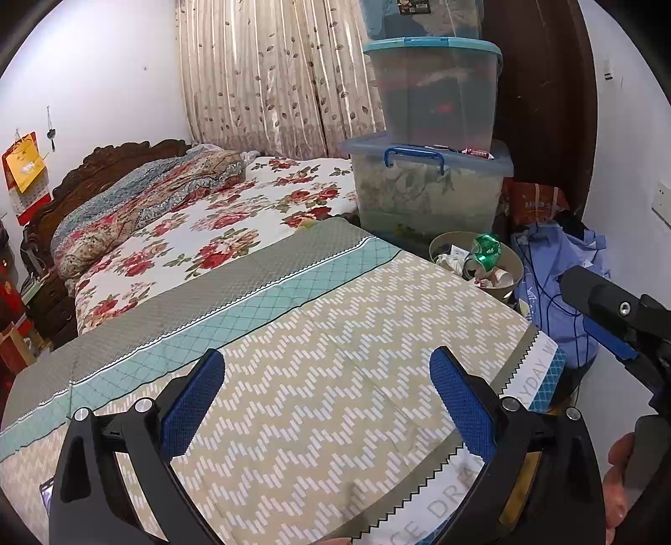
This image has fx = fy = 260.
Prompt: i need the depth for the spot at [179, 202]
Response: Roughly 1.248 m

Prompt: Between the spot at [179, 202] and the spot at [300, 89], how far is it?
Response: Roughly 0.962 m

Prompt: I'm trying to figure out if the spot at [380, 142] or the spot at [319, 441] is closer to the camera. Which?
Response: The spot at [319, 441]

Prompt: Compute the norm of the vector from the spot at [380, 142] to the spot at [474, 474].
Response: Roughly 0.715 m

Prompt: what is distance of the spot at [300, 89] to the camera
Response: Roughly 1.187 m

